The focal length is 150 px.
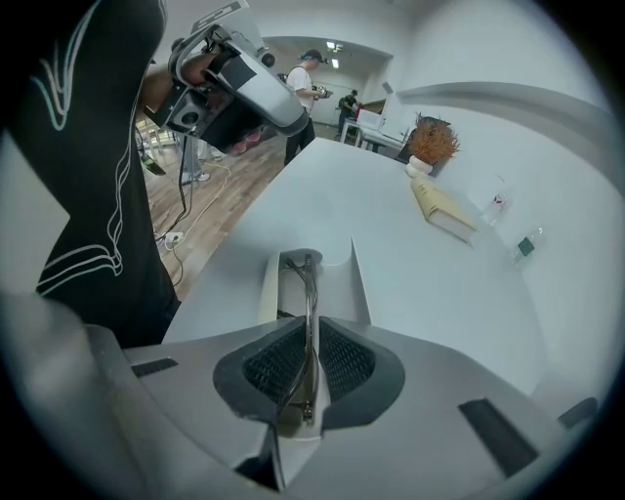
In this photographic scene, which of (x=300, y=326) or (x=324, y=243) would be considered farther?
(x=324, y=243)

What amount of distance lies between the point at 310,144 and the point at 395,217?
486 mm

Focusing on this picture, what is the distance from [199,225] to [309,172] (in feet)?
3.952

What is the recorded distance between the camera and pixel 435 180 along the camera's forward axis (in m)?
0.625

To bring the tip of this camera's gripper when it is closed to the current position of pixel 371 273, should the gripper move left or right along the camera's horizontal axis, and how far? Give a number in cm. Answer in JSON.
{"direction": "right", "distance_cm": 8.5}

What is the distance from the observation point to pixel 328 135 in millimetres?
3240

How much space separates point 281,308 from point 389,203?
0.320 m

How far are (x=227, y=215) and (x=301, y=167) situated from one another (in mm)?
1124

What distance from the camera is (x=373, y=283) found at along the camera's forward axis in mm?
175

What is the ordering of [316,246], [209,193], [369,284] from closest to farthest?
[369,284] → [316,246] → [209,193]

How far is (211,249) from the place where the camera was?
965 mm

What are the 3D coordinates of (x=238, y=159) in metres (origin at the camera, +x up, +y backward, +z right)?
(1.363, -1.977, -1.151)

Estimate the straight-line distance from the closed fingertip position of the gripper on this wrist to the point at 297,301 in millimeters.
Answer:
41

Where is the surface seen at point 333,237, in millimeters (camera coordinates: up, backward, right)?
(13, -214, 31)

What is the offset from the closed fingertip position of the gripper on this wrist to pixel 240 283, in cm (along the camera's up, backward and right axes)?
(1.3, -4.1, -7.0)

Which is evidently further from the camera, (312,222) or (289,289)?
(312,222)

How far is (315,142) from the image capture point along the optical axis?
0.579 metres

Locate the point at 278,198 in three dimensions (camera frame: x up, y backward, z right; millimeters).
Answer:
(86, -255, -60)

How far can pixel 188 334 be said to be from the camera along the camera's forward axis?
10.3cm

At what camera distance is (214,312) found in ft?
0.401

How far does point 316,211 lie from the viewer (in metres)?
0.248

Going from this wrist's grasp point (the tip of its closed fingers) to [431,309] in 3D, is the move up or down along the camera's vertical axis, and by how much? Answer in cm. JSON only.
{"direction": "down", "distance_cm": 3.3}

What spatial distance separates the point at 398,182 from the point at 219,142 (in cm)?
51.5

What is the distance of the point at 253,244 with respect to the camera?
18.4 centimetres

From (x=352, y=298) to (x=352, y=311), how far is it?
15 mm

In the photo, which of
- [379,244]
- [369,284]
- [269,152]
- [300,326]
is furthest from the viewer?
[269,152]

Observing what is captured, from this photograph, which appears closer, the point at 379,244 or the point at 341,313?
the point at 341,313
